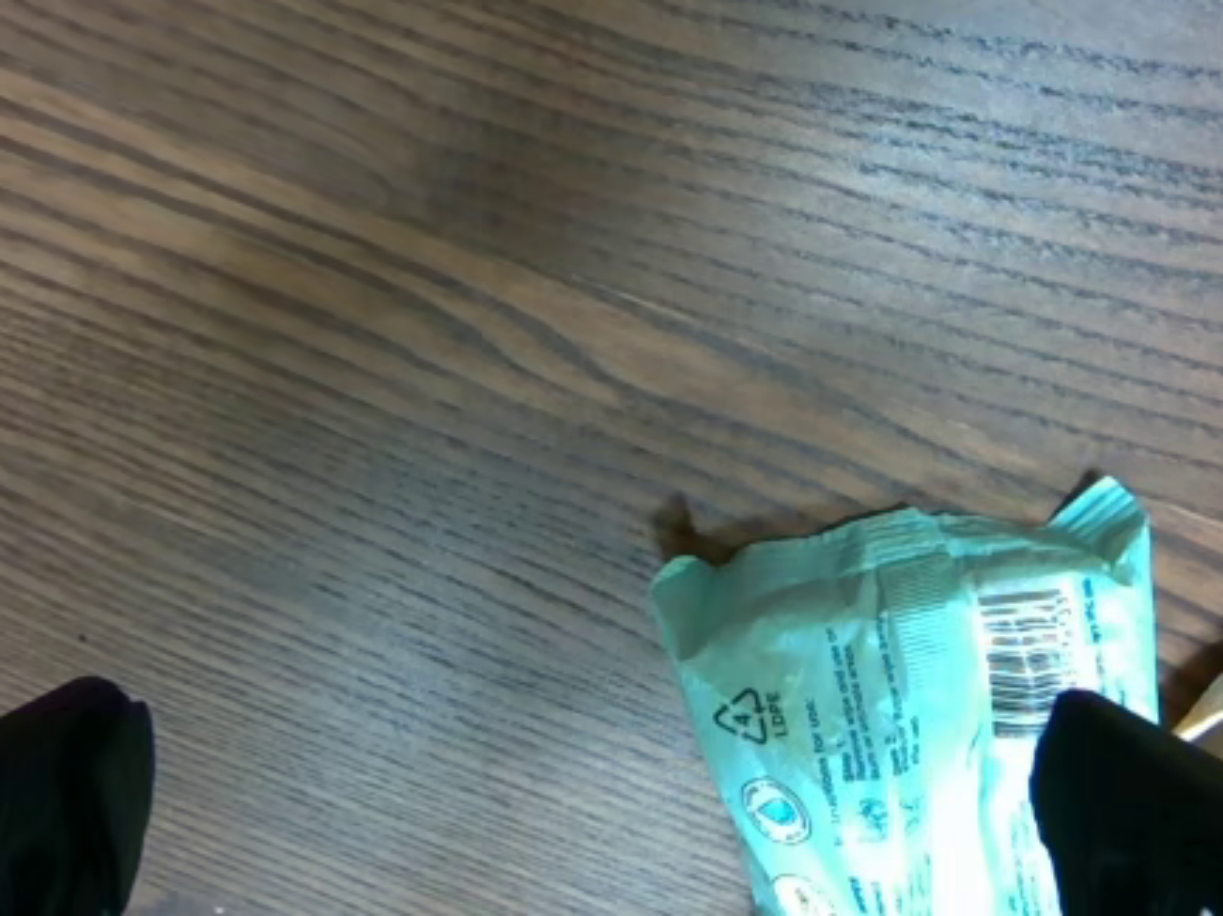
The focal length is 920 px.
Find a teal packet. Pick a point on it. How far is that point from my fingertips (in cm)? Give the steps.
Where the fingertips would meet: at (565, 734), depth: about 9.5 cm
Teal packet: at (883, 644), depth: about 14.6 cm
Ahead = object depth - fingertip depth = 14.6 - 9.5 = 5.1 cm
Right of the fingertips: about 5.0 cm
Down from the fingertips: about 0.4 cm
Total distance = sqrt(ahead^2 + right^2 + down^2) = sqrt(5.1^2 + 5.0^2 + 0.4^2) = 7.2 cm
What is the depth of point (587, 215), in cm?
15.3
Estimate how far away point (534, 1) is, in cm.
14.5
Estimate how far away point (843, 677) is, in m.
0.147
